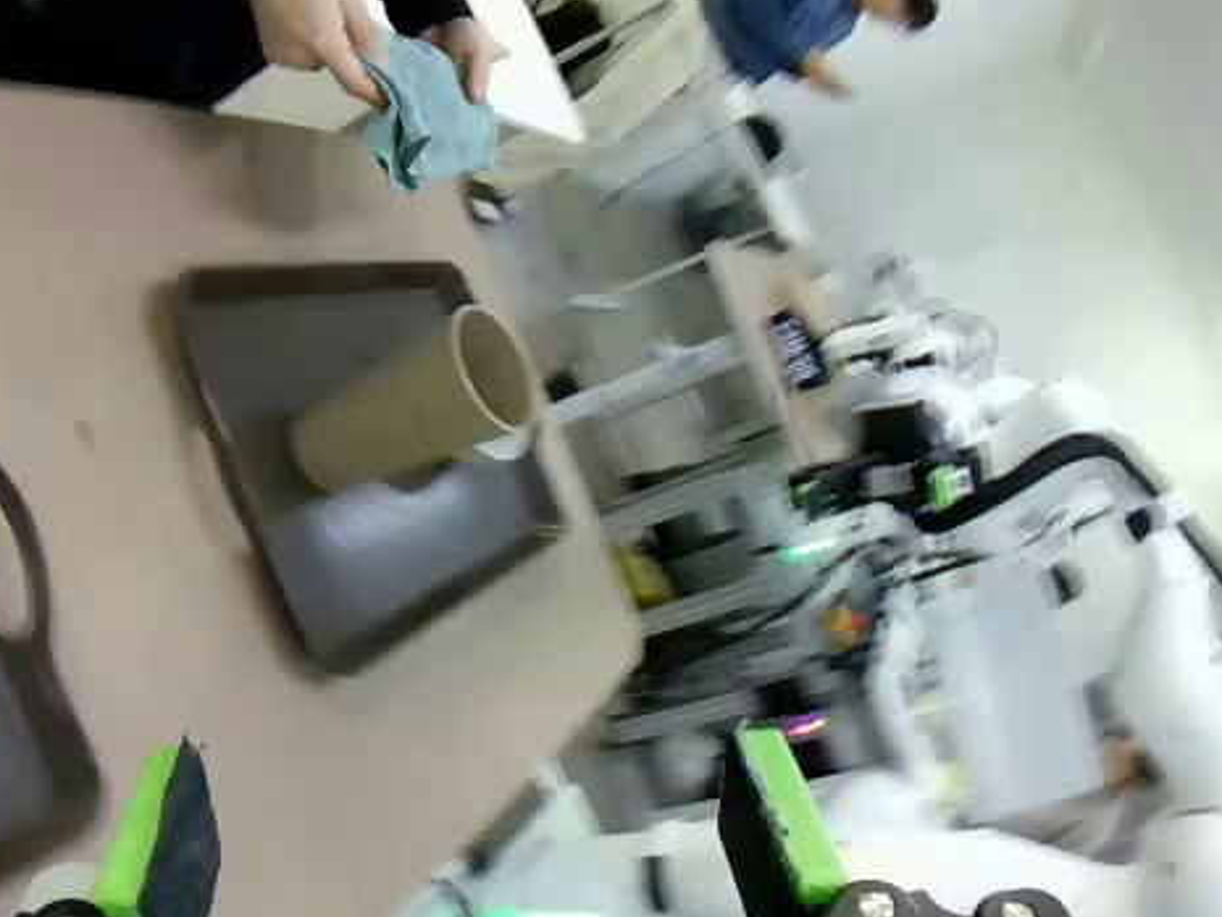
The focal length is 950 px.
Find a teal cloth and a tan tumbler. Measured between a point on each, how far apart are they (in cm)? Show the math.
Teal cloth: pixel (432, 135), depth ≈ 72.4 cm
Tan tumbler: pixel (455, 390), depth ≈ 56.8 cm
Difference in the image plane ≈ 22.4 cm
Depth difference = 72.4 − 56.8 = 15.6 cm
Distance = √(difference in the image plane² + depth difference²) = √(22.4² + 15.6²) = 27.3 cm
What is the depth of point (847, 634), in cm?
226.2
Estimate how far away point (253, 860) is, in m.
0.51
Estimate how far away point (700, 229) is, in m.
4.99
